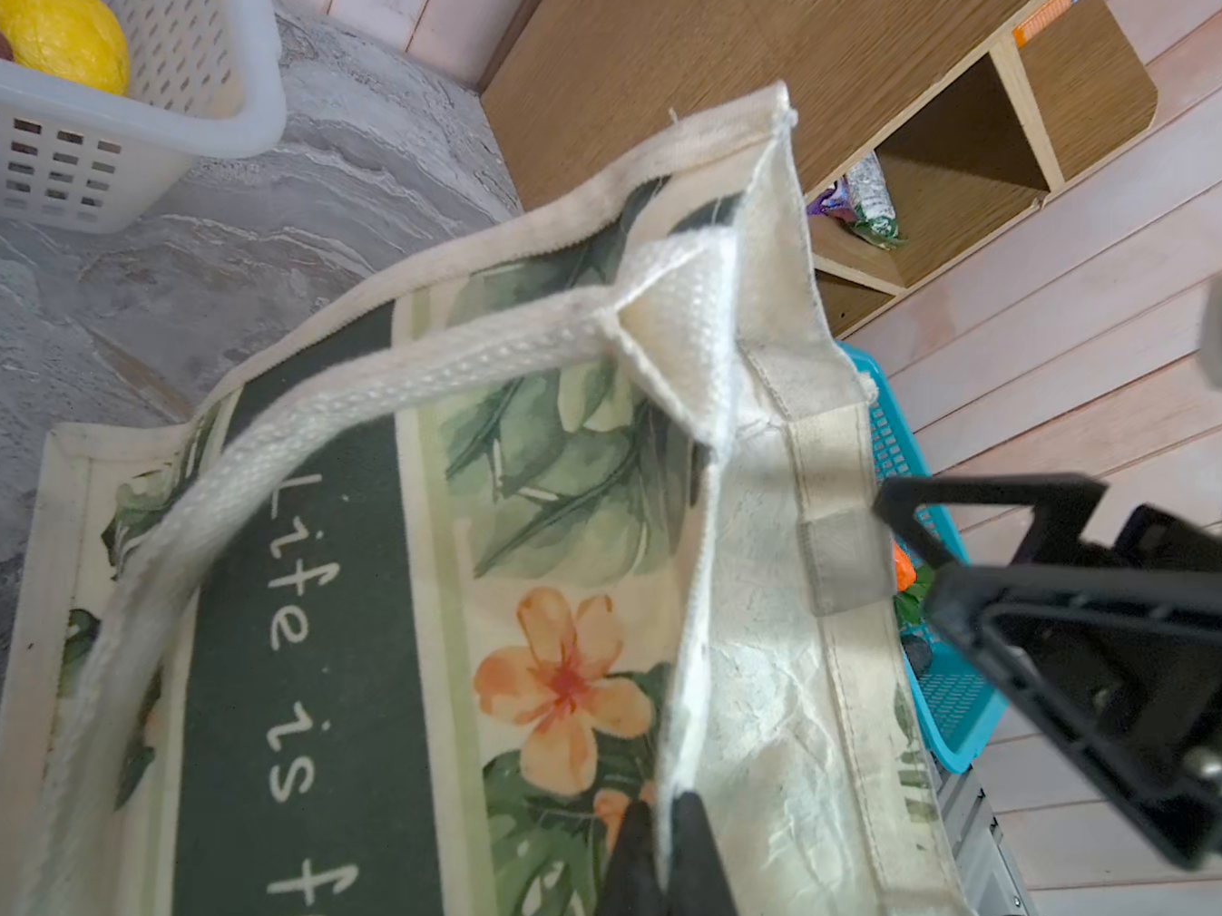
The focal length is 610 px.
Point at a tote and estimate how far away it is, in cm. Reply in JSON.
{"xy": [470, 477], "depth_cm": 12.4}
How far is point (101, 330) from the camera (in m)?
0.265
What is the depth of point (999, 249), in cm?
64.7
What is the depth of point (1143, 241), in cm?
57.3
